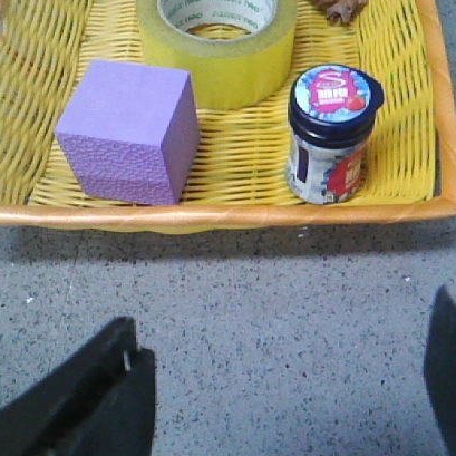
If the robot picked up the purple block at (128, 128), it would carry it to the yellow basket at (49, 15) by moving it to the left in the frame.
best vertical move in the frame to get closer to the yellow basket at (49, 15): up
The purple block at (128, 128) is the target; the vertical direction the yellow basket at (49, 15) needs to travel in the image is down.
